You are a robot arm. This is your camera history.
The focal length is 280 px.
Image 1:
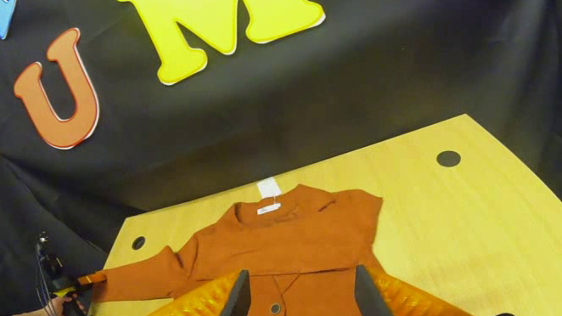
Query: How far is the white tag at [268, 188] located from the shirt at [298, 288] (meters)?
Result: 0.317 m.
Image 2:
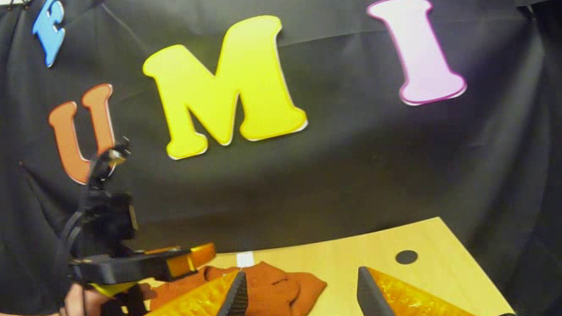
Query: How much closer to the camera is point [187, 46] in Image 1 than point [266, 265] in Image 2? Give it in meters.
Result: 0.146 m.
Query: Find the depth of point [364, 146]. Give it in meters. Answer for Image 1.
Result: 0.657 m.
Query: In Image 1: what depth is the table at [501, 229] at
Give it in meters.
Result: 0.340 m.
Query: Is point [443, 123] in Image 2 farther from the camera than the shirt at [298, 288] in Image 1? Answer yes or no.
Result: Yes.
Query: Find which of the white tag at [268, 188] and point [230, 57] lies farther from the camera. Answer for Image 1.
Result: The white tag at [268, 188].
